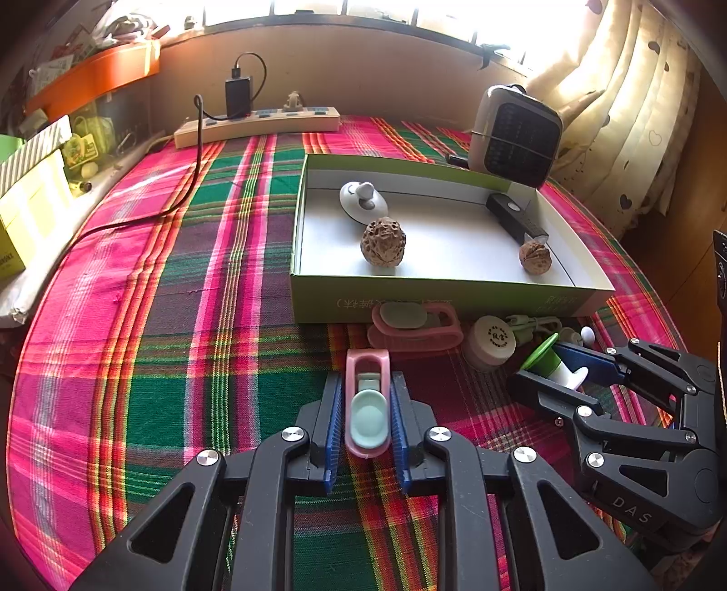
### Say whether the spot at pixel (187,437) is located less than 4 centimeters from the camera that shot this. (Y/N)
N.

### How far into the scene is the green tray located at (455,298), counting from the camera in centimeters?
13.6

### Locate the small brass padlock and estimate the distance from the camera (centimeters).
Small brass padlock not visible.

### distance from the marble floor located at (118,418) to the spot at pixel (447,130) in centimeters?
No marble floor in view.

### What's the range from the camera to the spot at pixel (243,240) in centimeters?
18.1

